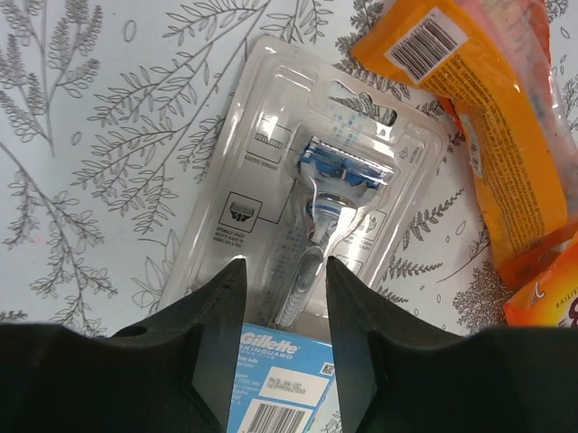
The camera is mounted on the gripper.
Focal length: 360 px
Camera distance of the spot at column 234, row 334 in millimetres? Format: JSON
Answer:
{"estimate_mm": 118}
Find the distance between the spot at column 545, row 33 and the camera. Report lengths in millimetres. Format: JSON
Answer:
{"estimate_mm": 143}
The spot at column 265, row 49 is how far from the spot at column 234, row 334 in millimetres? Format: JSON
Answer:
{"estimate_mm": 113}
Give me the depth of the spot at column 94, row 22. Report lengths in millimetres. Format: JSON
Answer:
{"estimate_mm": 132}
For this image, determine the depth of the spot at column 442, row 142. Report lengths in millimetres. Format: JSON
Answer:
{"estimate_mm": 177}
Of the spot at column 484, row 234 and the spot at column 188, row 337, which has the smaller depth? Format: JSON
Answer:
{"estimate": "spot at column 188, row 337"}
